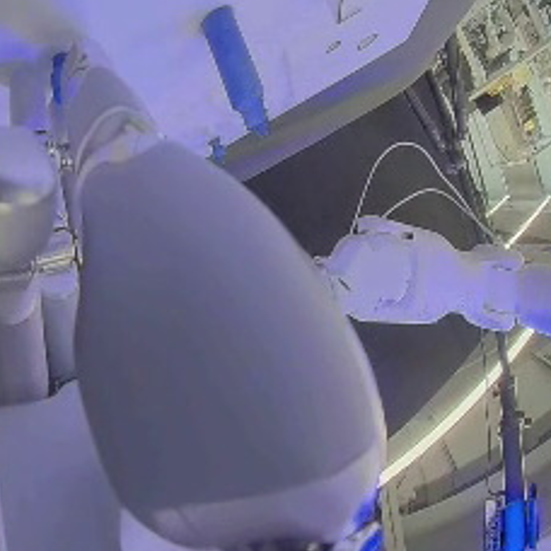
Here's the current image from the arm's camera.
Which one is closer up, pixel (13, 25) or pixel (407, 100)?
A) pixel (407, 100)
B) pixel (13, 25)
B
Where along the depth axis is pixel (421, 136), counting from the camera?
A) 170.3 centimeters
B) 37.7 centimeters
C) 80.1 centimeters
C
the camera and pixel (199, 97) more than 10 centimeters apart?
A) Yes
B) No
A
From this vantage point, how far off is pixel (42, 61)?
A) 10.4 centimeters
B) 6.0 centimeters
A
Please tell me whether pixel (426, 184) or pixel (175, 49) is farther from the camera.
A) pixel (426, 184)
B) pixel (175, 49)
A
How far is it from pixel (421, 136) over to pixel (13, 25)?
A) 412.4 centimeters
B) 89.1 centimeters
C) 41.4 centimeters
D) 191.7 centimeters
B
